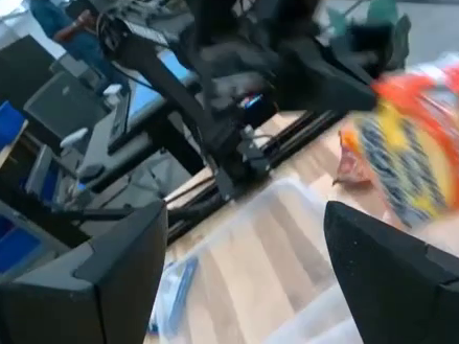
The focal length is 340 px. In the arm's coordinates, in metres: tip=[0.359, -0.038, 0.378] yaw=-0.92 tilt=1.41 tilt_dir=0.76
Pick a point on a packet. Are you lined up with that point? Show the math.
Packet: at (442, 94)
Going straight down, the gripper lands: below the image
Gap right in the image ≈ 0.107 m
Gap up in the image ≈ 0.124 m
Image right, in the arm's axes = (cos(yaw), sin(yaw)) = (cos(-0.92), sin(-0.92)) = (0.606, -0.796)
Image up, in the arm's axes = (-sin(yaw), cos(yaw)) = (0.796, 0.606)
Move = gap right × image right + gap up × image up = 0.107 × (0.606, -0.796) + 0.124 × (0.796, 0.606) = (0.164, -0.010) m
New position = tip + move = (0.359, -0.038) + (0.164, -0.010) = (0.523, -0.048) m
Distance to move = √(0.164² + (-0.010)²) = 0.164 m
Lined up (within 0.02 m)? 0.164 ≥ 0.02, so no
